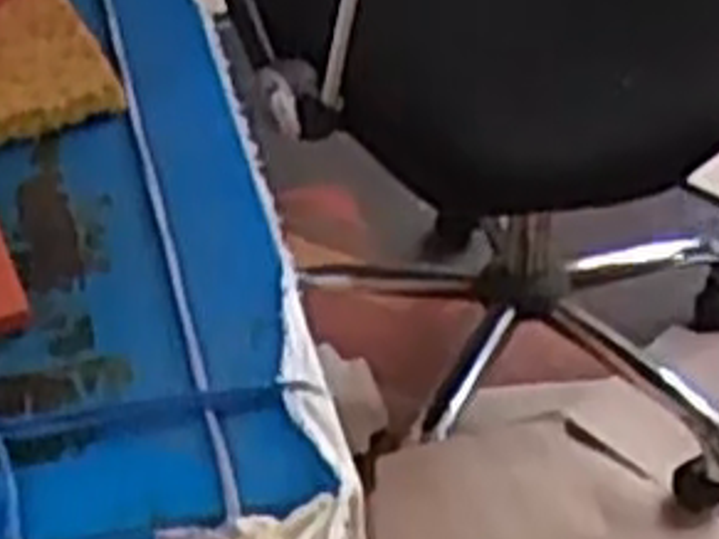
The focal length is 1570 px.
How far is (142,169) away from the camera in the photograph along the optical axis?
1.880ft

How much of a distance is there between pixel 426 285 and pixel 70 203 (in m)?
1.57

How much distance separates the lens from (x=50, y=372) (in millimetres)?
492

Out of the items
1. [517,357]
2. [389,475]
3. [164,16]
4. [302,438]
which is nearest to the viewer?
[302,438]

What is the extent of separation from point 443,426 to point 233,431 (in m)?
1.45

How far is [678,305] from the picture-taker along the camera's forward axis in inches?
84.76

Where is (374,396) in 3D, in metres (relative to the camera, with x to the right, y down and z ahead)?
(0.021, 0.179, 2.203)

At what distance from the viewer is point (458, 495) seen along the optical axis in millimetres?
1836

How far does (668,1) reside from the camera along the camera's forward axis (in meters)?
1.85

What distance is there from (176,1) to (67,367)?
23.9cm

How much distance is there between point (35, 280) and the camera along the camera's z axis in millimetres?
527

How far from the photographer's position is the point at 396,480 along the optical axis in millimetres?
1825

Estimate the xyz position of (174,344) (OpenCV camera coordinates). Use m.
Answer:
(-0.058, 0.024, 0.489)

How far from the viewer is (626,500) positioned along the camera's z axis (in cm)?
195.3

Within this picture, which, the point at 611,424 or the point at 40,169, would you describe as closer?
the point at 40,169

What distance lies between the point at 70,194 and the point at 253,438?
0.15m

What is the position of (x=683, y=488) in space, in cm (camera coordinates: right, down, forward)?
(39.4, 26.7, 192.8)

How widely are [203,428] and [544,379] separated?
159.4 cm

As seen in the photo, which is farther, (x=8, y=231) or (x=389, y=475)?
(x=389, y=475)

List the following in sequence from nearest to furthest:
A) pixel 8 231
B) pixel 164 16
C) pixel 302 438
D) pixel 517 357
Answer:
pixel 302 438, pixel 8 231, pixel 164 16, pixel 517 357

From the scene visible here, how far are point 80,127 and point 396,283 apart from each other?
5.053 ft

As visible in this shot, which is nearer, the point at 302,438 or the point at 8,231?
the point at 302,438

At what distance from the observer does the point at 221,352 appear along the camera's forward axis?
19.23 inches
